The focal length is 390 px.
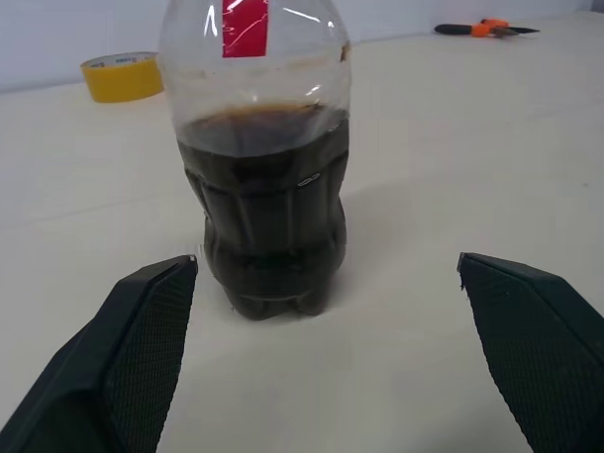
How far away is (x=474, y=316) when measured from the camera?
0.096m

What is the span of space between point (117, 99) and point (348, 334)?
43.0 centimetres

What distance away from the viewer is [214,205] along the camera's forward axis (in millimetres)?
141

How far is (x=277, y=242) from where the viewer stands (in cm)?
14.6

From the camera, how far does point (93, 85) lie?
461 mm

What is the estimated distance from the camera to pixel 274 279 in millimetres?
153

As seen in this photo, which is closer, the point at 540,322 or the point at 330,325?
the point at 540,322

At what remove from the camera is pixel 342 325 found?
0.173m

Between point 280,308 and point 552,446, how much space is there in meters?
0.121

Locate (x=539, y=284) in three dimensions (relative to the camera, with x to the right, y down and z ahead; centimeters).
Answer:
(4.6, 1.1, 7.5)

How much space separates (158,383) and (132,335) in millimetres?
16

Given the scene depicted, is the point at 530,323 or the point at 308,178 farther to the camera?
the point at 308,178

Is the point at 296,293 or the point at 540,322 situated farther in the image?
the point at 296,293

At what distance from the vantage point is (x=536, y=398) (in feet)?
0.234

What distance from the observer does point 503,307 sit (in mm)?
83

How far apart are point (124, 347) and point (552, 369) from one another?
7.2 centimetres

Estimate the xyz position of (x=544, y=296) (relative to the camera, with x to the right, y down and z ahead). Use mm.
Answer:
(44, 13, 71)

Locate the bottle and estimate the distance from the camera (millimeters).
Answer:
(263, 159), 124 millimeters
